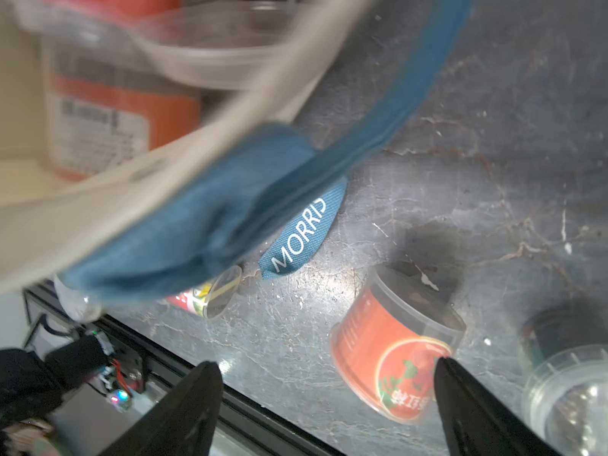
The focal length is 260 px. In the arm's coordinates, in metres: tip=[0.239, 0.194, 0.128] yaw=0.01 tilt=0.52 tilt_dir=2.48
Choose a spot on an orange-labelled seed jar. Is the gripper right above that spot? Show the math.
Orange-labelled seed jar: pixel (394, 347)
Going straight down, the gripper lands at: (368, 309)
Error right in the image ≈ 0.016 m
Error up in the image ≈ -0.013 m
Image right, in the arm's axes = (cos(yaw), sin(yaw)) = (cos(0.01), sin(0.01)) = (1.000, 0.010)
Image up, in the arm's axes = (-sin(yaw), cos(yaw)) = (-0.010, 1.000)
Move = error right × image right + error up × image up = 0.016 × (1.000, 0.010) + (-0.013) × (-0.010, 1.000) = (0.016, -0.013) m
Goal = tip + move = (0.239, 0.194) + (0.016, -0.013) = (0.255, 0.181) m
Distance to move = √(0.016² + (-0.013)²) = 0.021 m
Lined up (within 0.02 m)? 0.021 ≥ 0.02, so no
